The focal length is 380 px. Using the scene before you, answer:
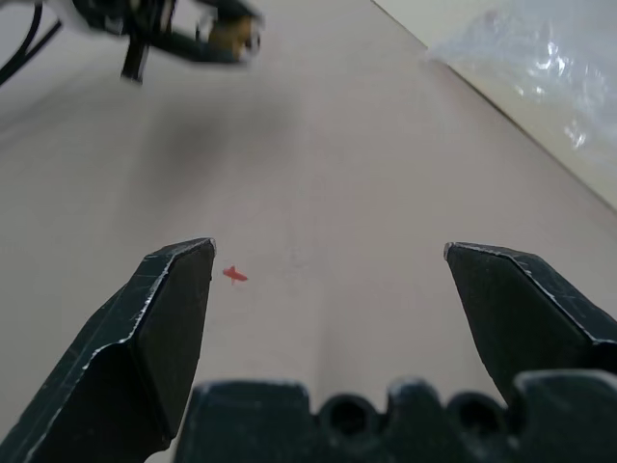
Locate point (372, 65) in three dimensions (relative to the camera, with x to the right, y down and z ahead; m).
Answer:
(0.062, -0.150, 0.342)

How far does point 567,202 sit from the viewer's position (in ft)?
0.801

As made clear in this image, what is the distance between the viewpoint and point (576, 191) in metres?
0.247

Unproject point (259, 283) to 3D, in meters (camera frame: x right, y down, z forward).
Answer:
(-0.026, 0.030, 0.223)

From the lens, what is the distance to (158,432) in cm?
6.7

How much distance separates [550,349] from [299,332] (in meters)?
0.151

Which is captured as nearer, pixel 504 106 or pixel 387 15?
pixel 504 106

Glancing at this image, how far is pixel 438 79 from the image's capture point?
32.3 centimetres

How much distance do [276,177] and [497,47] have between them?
209mm

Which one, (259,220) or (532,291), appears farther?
(259,220)

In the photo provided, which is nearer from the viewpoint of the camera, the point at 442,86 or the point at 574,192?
the point at 574,192

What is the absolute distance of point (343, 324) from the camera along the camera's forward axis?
202 millimetres

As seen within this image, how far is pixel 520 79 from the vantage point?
0.268 m

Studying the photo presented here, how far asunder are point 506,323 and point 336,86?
286 mm

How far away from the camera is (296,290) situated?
0.217m

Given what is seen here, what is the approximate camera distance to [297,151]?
0.278m

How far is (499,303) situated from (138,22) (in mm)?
255

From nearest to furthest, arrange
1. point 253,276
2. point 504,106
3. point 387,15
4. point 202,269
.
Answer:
point 202,269
point 253,276
point 504,106
point 387,15

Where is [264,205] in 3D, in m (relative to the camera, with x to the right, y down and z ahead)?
(-0.026, -0.017, 0.253)

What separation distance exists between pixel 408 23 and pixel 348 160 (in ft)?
0.672

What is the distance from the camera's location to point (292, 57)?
350 millimetres

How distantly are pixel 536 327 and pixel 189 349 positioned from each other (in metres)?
0.067

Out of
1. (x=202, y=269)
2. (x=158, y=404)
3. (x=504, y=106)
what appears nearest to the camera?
(x=158, y=404)
